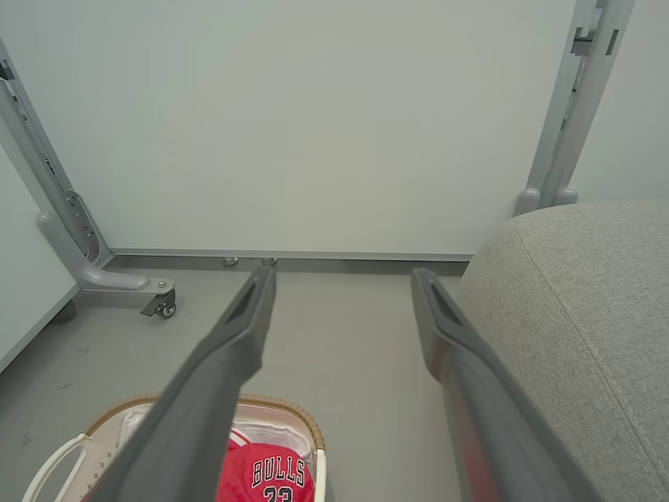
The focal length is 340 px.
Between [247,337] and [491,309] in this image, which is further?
[491,309]

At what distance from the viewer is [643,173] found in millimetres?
612

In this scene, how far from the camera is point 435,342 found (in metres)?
0.084

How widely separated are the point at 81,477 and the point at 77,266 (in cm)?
46.5

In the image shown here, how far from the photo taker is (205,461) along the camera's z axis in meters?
0.064

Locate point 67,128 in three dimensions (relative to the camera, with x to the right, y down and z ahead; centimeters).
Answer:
(-53.7, -24.6, 66.1)

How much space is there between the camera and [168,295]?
28.82 inches

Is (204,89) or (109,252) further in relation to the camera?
(109,252)

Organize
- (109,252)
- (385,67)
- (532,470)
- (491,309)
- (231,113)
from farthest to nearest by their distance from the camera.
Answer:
(109,252) > (231,113) > (385,67) > (491,309) > (532,470)

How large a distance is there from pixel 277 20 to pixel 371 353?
0.595 m

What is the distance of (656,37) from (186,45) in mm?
743

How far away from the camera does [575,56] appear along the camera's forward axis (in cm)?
52.5

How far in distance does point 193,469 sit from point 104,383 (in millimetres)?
730

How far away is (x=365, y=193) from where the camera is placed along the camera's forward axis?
27.24 inches

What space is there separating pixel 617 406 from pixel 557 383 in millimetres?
42

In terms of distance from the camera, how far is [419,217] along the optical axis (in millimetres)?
714

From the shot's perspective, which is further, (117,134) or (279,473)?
(117,134)

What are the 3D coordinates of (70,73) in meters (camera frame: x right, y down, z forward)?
(-0.484, -0.325, 0.597)

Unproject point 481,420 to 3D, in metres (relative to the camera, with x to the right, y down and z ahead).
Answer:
(0.027, 0.032, 0.064)

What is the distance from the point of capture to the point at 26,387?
2.045 feet

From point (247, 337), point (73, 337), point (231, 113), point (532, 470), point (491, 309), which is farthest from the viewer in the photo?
point (73, 337)

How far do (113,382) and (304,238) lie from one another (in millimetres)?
467

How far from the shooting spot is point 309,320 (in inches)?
28.77
